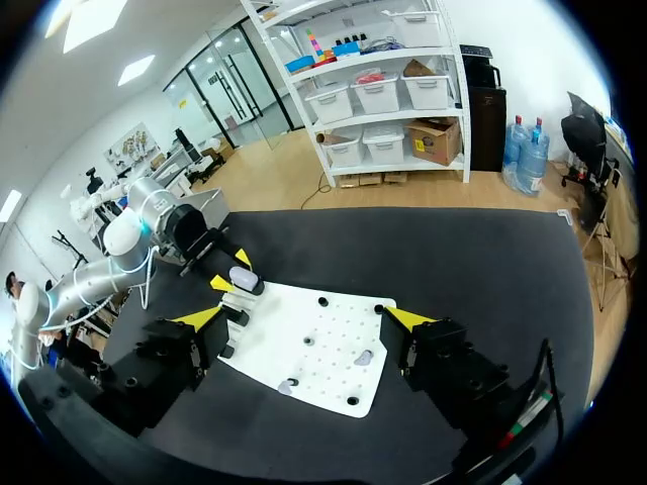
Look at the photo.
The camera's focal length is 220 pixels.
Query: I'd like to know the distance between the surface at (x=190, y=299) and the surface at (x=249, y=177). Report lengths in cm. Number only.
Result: 249.5
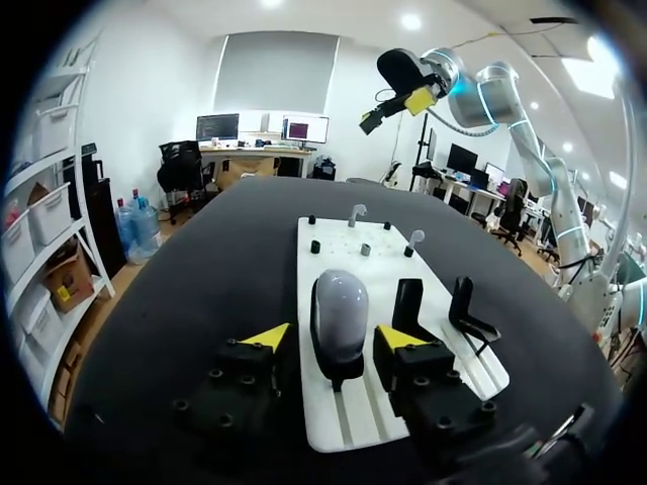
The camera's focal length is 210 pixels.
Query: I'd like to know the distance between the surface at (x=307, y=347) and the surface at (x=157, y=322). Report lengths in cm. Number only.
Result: 12.8
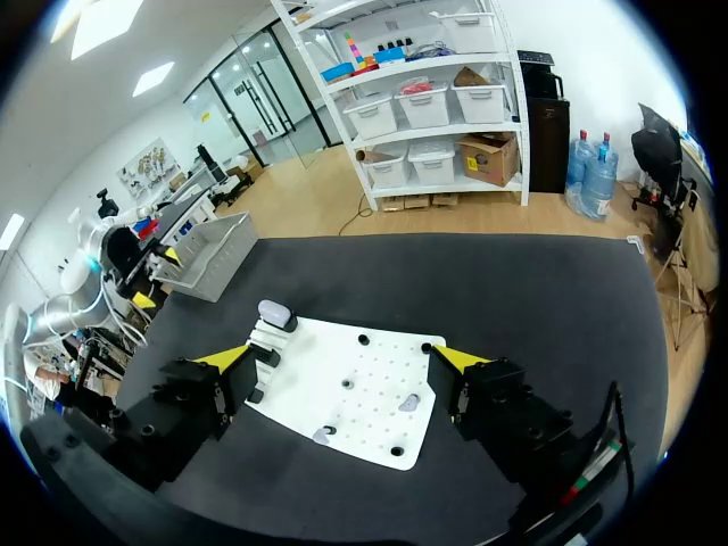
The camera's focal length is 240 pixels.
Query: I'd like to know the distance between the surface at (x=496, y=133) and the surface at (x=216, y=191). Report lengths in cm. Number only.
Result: 376.9
